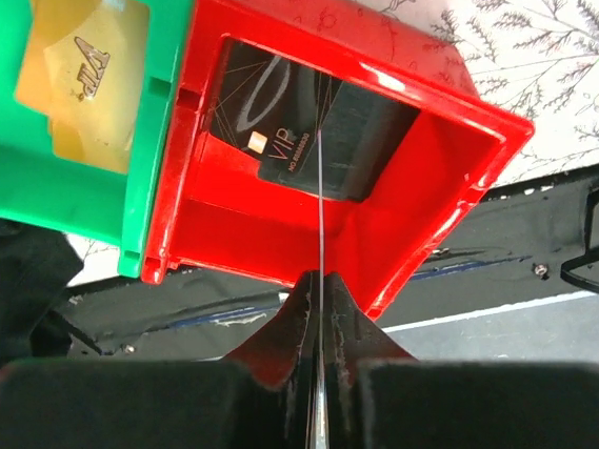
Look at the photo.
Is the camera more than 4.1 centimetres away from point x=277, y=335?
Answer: yes
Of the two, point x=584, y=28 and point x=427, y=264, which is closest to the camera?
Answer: point x=584, y=28
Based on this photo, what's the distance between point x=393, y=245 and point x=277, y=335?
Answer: about 14.3 centimetres
